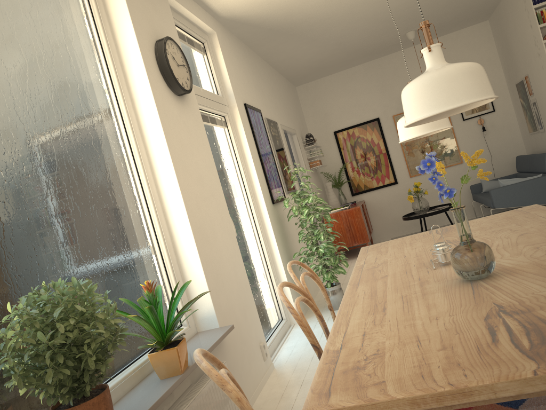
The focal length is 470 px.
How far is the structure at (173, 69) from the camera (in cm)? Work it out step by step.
Opposite edges: (162, 38), (185, 94)
True size ~ 38.6 cm
Size in pixels = sqrt((185 - 162)**2 + (94 - 38)**2) = 61 px
Distance = focal length * true size / size in pixels = 470 * 38.6 / 61 = 297.4 cm
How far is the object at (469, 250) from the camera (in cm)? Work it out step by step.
Opposite edges: (462, 152), (473, 280)
True size ~ 37.2 cm
Size in pixels = sqrt((473 - 462)**2 + (280 - 152)**2) = 128 px
Distance = focal length * true size / size in pixels = 470 * 37.2 / 128 = 136.6 cm
